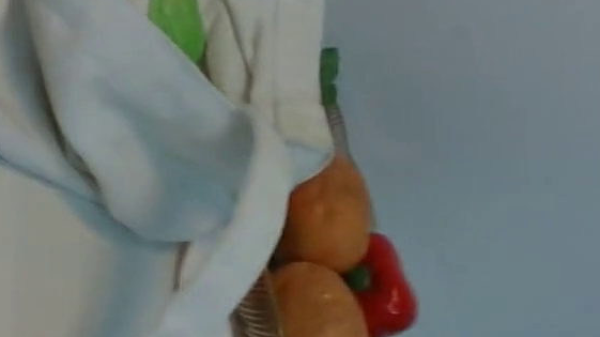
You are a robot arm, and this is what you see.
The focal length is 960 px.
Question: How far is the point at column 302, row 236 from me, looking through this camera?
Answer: ~51.1 centimeters.

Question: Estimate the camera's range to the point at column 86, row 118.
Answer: ~29.9 centimeters.

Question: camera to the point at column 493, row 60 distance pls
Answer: ~64.6 centimeters.

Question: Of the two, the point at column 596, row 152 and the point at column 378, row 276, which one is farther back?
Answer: The point at column 596, row 152.

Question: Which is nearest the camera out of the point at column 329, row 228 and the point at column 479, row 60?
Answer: The point at column 329, row 228.

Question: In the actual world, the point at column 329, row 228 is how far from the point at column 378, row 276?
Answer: ~6.2 centimeters.

